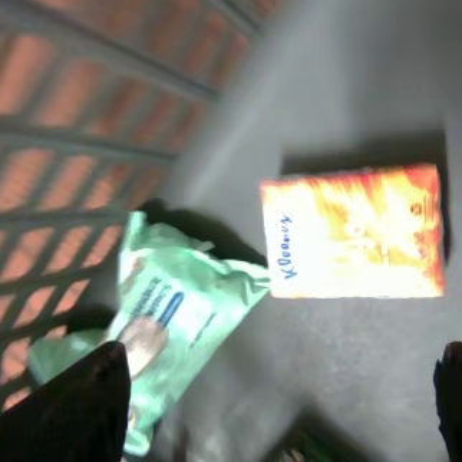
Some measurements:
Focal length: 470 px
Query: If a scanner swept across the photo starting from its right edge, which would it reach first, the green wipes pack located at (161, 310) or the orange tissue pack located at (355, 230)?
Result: The orange tissue pack
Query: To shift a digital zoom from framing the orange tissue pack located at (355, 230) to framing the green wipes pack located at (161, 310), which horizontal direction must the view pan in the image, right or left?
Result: Left
